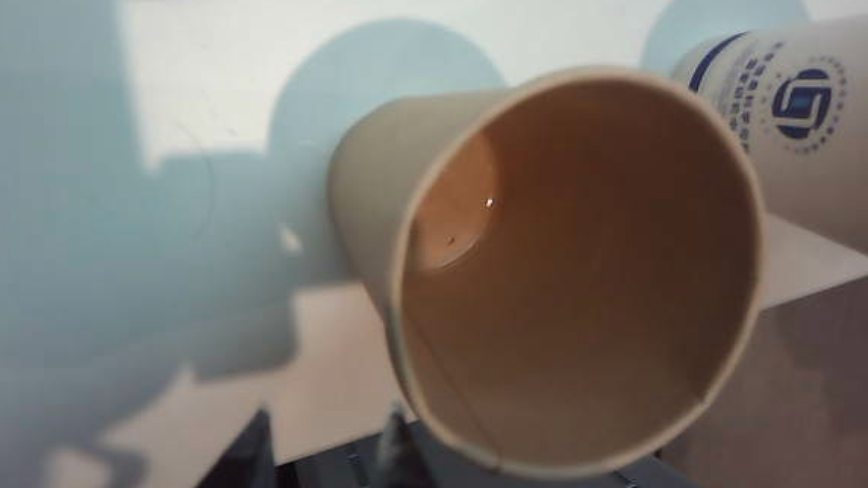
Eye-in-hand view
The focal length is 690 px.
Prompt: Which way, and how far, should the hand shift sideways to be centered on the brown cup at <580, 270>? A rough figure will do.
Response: right: 2 inches

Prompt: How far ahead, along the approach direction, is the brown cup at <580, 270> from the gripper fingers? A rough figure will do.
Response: approx. 3 inches

